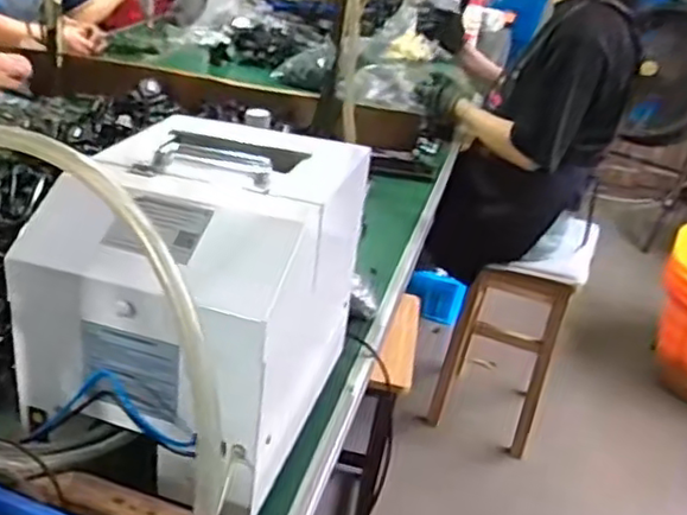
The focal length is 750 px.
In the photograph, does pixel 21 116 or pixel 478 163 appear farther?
pixel 478 163

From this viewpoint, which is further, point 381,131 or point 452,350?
point 452,350

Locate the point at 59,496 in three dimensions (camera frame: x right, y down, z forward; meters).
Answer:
(-0.217, 0.184, 0.548)

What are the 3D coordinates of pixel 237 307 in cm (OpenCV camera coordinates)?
(-8.0, 3.8, 55.7)

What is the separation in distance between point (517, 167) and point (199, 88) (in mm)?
715

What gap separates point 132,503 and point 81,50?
5.445ft

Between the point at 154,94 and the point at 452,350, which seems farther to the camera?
the point at 452,350

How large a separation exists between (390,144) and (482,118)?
0.900 feet

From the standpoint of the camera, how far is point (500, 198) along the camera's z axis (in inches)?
68.80

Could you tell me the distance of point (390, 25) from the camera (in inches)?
103.83

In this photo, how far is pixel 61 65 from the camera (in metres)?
1.649

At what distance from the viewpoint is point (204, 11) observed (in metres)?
2.469

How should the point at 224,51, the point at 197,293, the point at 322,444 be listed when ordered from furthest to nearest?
the point at 224,51, the point at 322,444, the point at 197,293

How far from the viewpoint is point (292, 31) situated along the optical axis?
8.068ft

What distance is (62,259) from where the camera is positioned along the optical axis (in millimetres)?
570

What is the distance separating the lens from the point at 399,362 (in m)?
1.354

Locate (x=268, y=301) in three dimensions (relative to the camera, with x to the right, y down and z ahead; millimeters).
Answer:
(-57, 33, 559)

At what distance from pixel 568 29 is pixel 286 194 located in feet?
3.670

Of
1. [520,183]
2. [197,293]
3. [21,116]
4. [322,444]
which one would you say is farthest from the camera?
[520,183]

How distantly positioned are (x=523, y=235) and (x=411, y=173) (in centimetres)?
28.0

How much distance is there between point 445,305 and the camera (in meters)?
2.373

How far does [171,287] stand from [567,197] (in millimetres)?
1464

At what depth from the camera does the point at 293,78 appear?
2.013 meters
